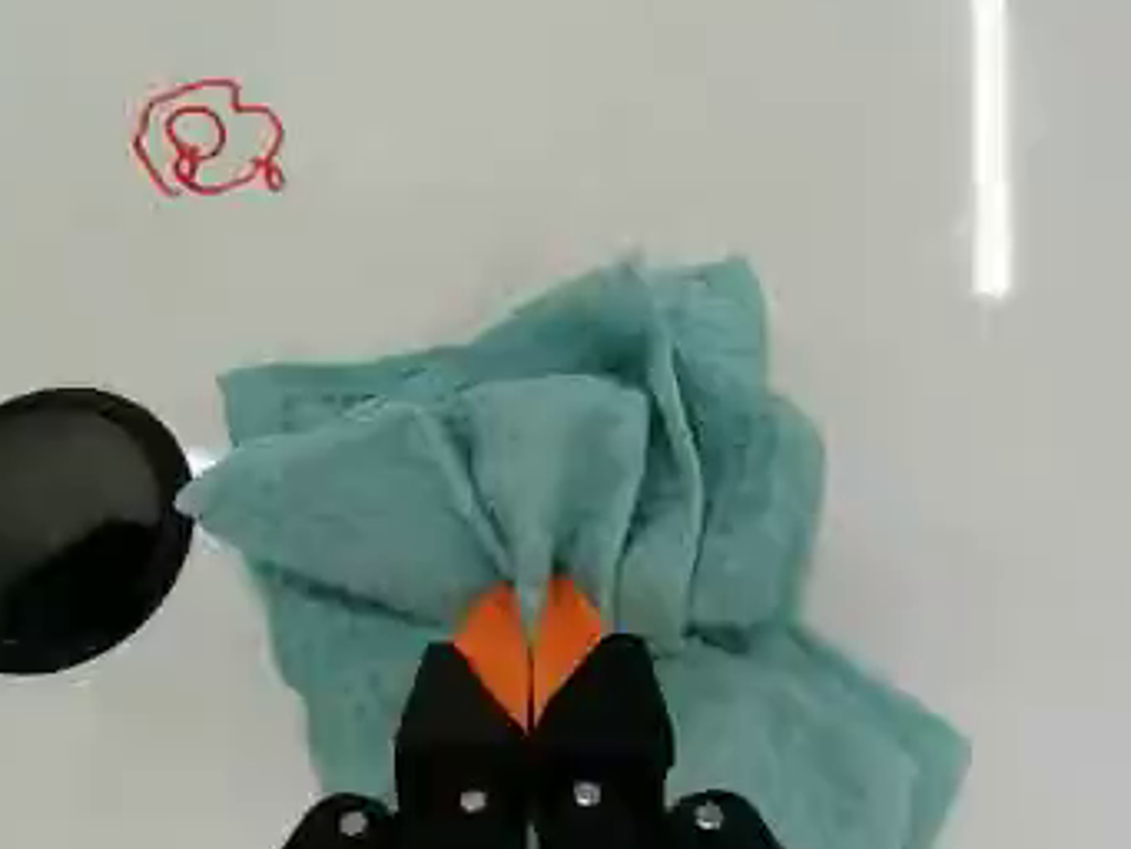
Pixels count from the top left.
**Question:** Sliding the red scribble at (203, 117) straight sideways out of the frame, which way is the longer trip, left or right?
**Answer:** Right.

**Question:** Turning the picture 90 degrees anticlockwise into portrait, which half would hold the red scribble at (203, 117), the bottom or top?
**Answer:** Bottom.

